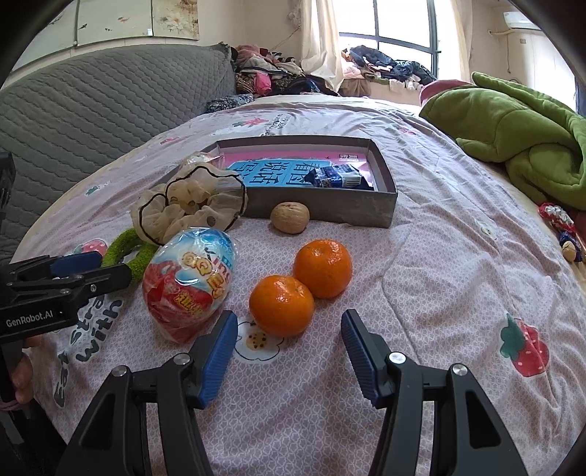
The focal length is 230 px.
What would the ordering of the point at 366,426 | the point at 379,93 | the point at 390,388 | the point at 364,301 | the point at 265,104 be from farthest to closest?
the point at 379,93 > the point at 265,104 > the point at 364,301 > the point at 366,426 > the point at 390,388

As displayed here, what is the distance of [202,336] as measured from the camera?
85mm

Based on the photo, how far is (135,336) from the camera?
0.12m

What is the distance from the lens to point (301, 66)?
6.140 feet

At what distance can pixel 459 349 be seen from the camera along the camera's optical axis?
10.0 cm

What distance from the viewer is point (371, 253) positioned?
17.6 cm

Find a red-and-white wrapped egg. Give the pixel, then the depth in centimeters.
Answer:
(190, 282), 10.8 centimeters

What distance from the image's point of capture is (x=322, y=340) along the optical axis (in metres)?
0.12

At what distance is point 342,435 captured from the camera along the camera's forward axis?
0.254 ft

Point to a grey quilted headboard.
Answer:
(91, 114)

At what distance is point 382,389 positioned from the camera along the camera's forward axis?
0.06m

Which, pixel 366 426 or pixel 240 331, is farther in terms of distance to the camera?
pixel 240 331

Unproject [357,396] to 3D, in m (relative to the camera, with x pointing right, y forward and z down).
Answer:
(0.035, 0.094, 0.083)

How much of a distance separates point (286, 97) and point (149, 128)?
3.139 feet

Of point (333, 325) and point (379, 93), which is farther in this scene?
point (379, 93)

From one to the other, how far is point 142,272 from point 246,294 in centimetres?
9.4

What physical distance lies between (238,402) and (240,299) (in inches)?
2.69

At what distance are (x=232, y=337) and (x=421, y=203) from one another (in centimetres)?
24.5

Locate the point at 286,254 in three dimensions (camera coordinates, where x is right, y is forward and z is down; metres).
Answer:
(-0.006, 0.179, 0.013)
